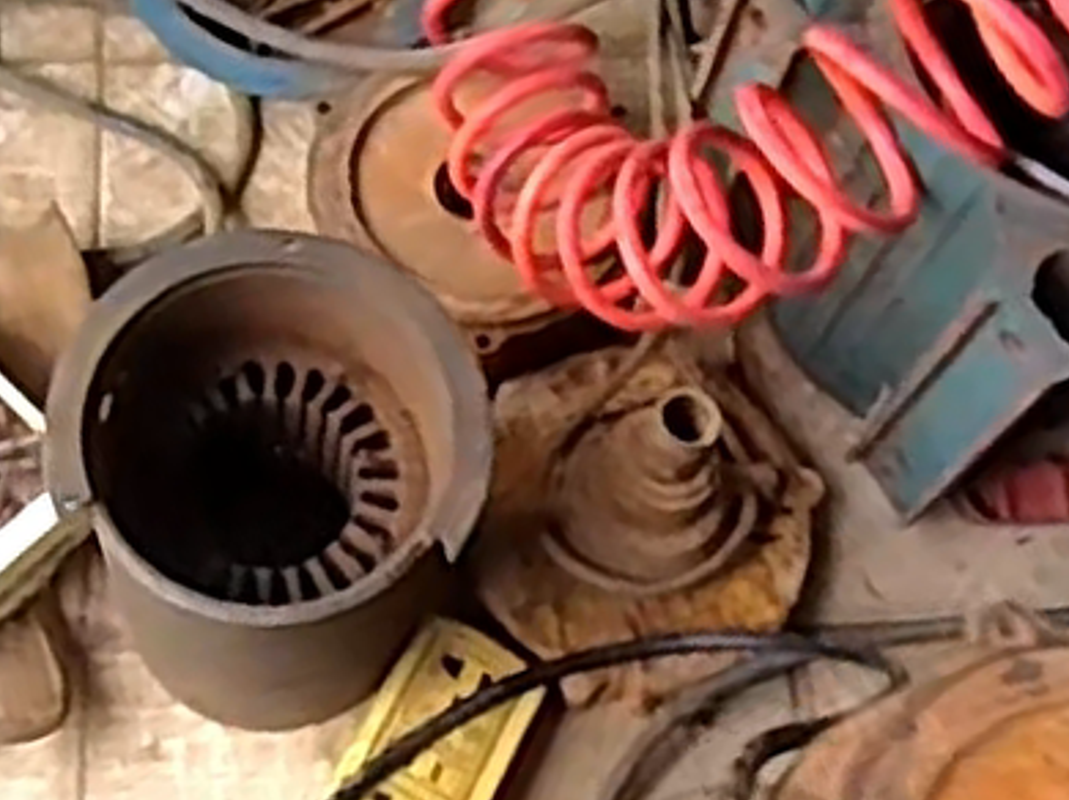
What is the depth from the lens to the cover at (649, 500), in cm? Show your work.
Edges: (647, 340), (647, 705)
Real size parallel to the image plane: about 15.4 cm
Size in the image = 705 - 340 = 365 px
Focal length: about 1670 px
Distance from the camera = focal length * real size / size in the image = 1670 * 15.4 / 365 = 70.5 cm
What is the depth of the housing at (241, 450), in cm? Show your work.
Edges: (269, 229), (269, 735)
Real size parallel to the image plane: about 19.9 cm
Size in the image = 735 - 229 = 506 px
Distance from the camera = focal length * real size / size in the image = 1670 * 19.9 / 506 = 65.7 cm
